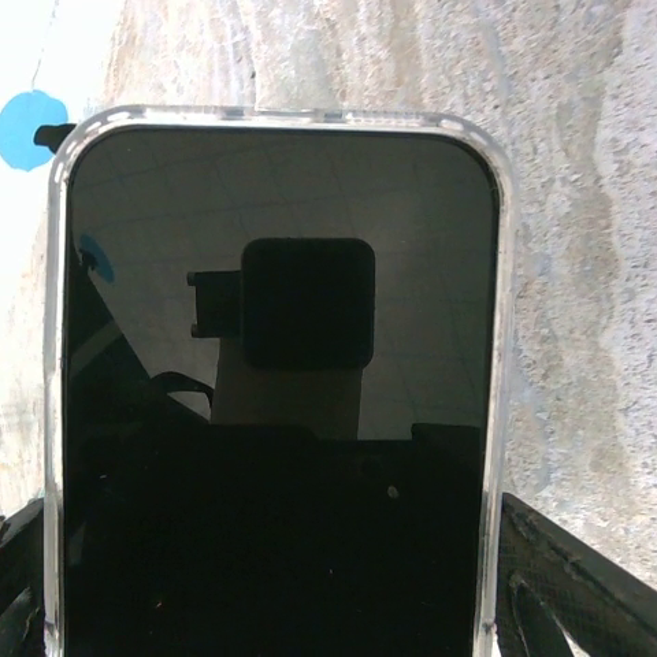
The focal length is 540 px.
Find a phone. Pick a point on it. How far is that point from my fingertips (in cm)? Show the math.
Where the fingertips would meet: pixel (274, 525), depth ≈ 9.5 cm
Phone: pixel (278, 412), depth ≈ 8.9 cm
Forward = object depth - fingertip depth = 8.9 - 9.5 = -0.6 cm
Right of the fingertips ≈ 0.1 cm
Down from the fingertips ≈ -2.1 cm
Straight-line distance = sqrt(forward^2 + right^2 + down^2) = sqrt((-0.6)^2 + 0.1^2 + (-2.1)^2) = 2.2 cm
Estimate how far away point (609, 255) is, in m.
0.147
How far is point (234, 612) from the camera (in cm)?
8.8
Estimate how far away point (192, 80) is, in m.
0.317
